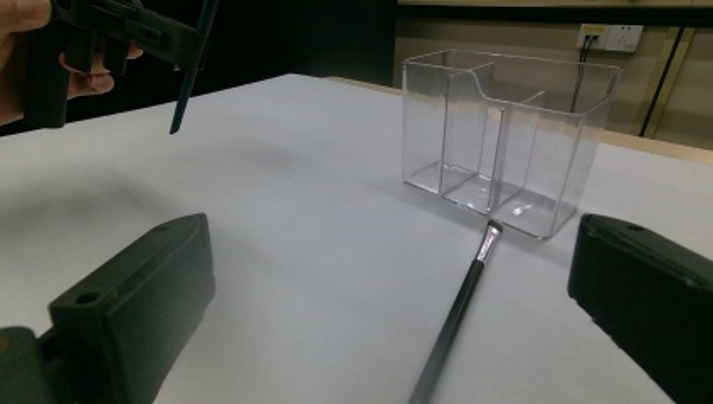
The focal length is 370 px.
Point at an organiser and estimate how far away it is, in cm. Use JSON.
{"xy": [507, 113], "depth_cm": 22.0}
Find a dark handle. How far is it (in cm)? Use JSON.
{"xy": [47, 76], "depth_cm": 25.2}
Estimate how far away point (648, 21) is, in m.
0.851
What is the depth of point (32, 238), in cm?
26.7
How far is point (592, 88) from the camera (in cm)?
23.1
